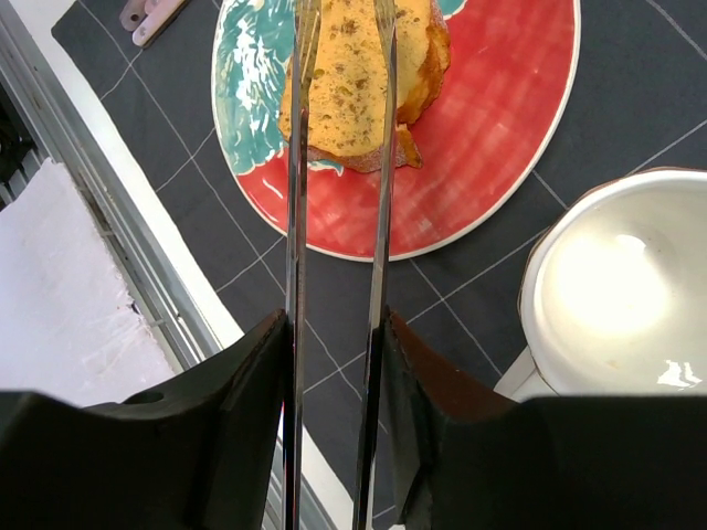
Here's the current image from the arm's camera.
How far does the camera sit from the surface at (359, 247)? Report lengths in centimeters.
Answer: 26.4 cm
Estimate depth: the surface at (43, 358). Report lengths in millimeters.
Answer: 436 mm
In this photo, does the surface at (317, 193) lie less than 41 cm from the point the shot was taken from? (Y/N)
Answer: Y
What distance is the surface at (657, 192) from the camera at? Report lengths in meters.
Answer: 0.134 m
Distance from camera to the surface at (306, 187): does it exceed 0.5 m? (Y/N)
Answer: N
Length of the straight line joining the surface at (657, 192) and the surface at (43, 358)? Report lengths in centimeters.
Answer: 52.3 cm
